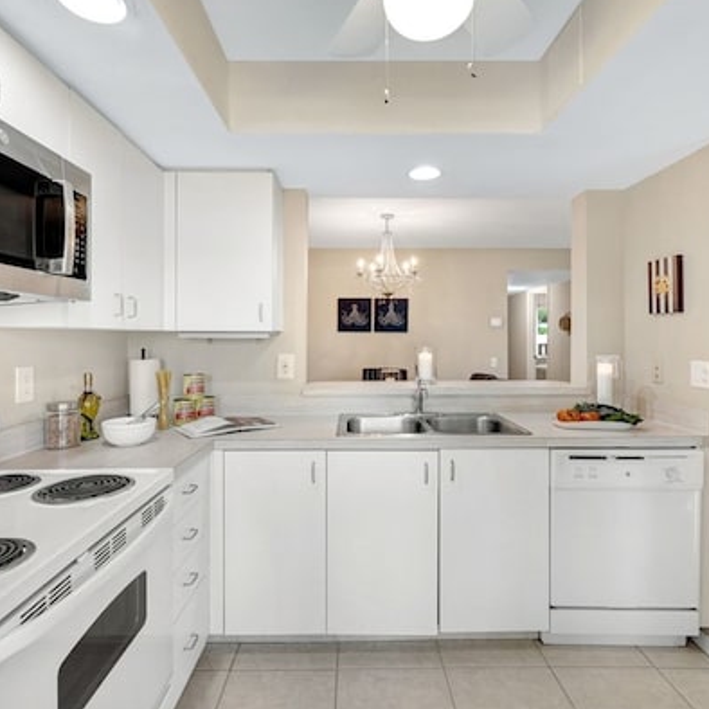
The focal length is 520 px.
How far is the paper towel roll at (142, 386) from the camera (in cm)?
243.9
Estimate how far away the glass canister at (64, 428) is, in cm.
193.7
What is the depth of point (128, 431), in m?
1.990
